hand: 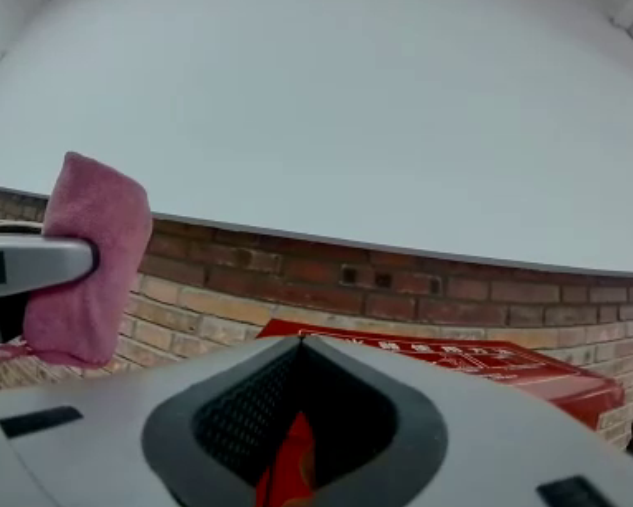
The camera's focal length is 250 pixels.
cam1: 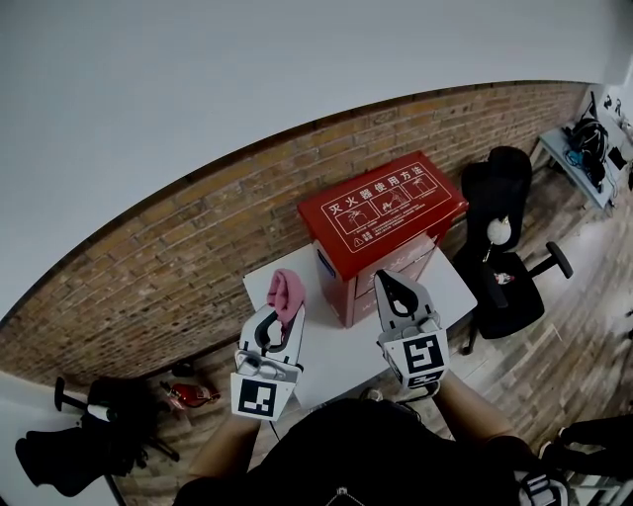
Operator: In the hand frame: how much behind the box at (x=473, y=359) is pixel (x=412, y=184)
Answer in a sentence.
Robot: Compared with the box at (x=473, y=359), pixel (x=412, y=184) is farther from the lens by 0.188 m.
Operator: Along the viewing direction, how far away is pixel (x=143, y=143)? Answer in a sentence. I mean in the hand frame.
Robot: Relative to the camera, pixel (x=143, y=143) sits at a depth of 0.447 m.
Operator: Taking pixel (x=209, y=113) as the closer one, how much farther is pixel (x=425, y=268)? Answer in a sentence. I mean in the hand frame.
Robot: Pixel (x=425, y=268) sits deeper in the scene than pixel (x=209, y=113), by 0.110 m.
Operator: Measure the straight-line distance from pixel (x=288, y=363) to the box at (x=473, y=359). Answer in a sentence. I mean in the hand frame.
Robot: The distance of pixel (x=288, y=363) from the box at (x=473, y=359) is about 0.219 m.
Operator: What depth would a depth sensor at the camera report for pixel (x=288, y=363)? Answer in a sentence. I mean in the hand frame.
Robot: The range from the camera to pixel (x=288, y=363) is 0.109 m.
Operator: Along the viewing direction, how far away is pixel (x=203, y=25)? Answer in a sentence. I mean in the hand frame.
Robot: Relative to the camera, pixel (x=203, y=25) sits at a depth of 0.444 m.
